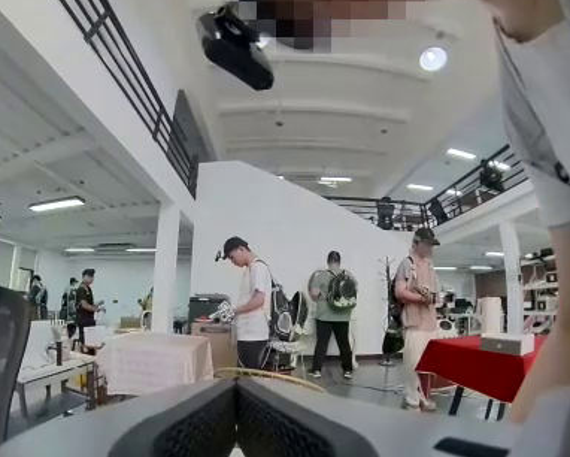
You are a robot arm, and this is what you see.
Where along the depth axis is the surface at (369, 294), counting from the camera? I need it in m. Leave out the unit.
3.82
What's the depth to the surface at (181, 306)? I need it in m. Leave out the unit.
4.91
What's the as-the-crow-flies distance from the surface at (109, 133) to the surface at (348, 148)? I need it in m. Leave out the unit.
7.23
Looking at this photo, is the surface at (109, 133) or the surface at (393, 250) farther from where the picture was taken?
surface at (393, 250)
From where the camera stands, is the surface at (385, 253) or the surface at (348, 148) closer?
surface at (385, 253)
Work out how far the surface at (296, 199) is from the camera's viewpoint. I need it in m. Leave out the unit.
4.21
